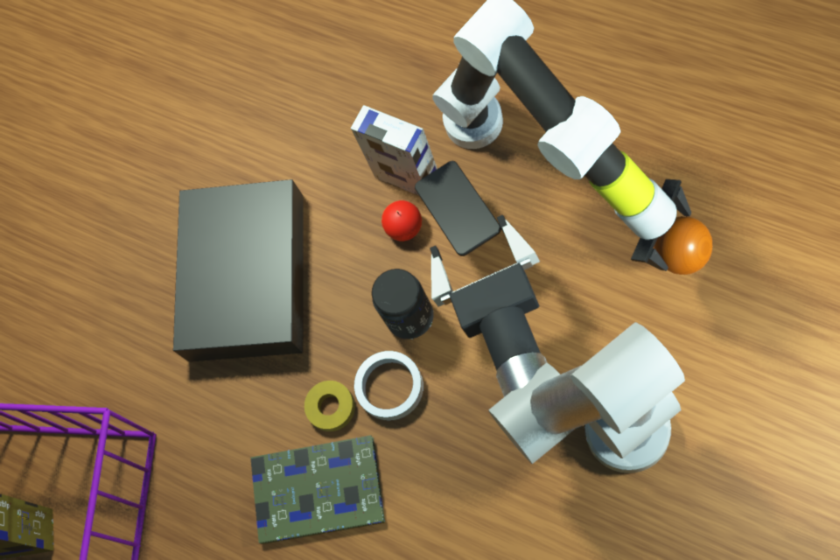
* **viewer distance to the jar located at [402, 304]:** 1.59m
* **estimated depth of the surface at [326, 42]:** 1.88m
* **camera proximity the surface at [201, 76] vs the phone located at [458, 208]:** the phone located at [458, 208]
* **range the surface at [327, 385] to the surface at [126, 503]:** 0.33m
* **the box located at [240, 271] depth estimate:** 1.70m
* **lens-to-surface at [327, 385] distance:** 1.67m
